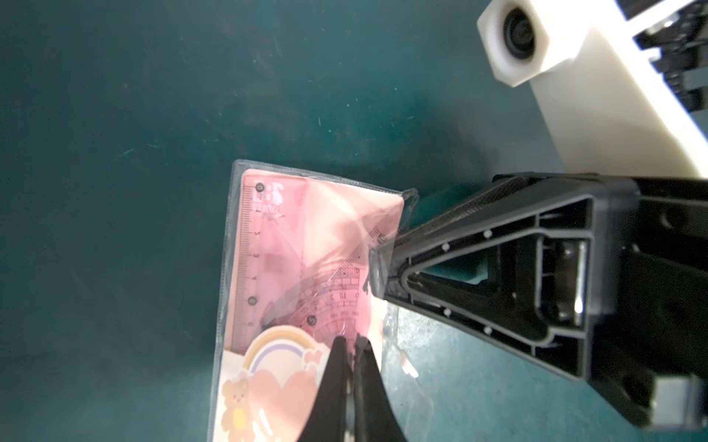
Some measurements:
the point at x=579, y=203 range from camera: 8.2 centimetres
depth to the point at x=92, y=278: 10.1 centimetres
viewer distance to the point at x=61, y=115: 9.8 centimetres
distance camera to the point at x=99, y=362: 10.1 centimetres
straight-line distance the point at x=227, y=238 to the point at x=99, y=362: 6.8 centimetres
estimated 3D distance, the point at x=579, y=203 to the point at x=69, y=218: 18.9 centimetres
